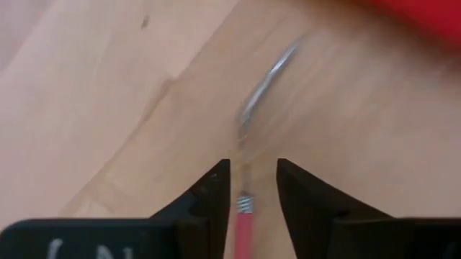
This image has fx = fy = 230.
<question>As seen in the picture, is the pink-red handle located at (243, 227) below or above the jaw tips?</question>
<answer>below</answer>
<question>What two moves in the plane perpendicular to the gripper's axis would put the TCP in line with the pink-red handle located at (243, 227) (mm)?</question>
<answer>left: 3, down: 46</answer>
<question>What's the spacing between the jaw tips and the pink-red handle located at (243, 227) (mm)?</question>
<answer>48</answer>
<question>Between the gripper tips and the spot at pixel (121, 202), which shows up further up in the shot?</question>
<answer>the gripper tips</answer>
